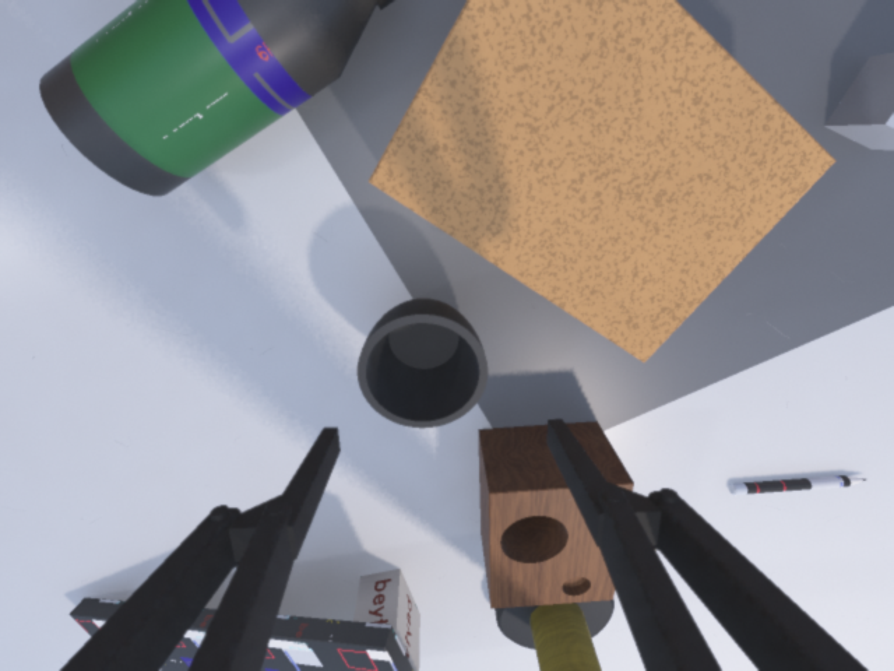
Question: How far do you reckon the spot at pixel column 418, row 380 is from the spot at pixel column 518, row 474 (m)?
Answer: 0.074 m

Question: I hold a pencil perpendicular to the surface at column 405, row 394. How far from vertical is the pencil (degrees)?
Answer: 81°

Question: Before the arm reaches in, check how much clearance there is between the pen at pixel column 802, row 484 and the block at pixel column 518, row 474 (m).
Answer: 0.100 m

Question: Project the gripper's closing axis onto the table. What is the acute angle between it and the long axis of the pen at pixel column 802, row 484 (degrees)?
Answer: 2°

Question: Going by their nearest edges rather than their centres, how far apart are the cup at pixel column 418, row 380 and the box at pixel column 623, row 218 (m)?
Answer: 0.031 m

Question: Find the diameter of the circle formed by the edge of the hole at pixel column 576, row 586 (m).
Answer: 0.017 m

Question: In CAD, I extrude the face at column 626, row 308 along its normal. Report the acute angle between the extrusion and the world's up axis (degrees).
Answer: 0°

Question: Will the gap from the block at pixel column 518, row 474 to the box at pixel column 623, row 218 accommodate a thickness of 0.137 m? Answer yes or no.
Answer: No

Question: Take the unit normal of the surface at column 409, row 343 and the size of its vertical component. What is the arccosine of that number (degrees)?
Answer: 0°

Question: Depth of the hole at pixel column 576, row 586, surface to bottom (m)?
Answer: 0.006 m

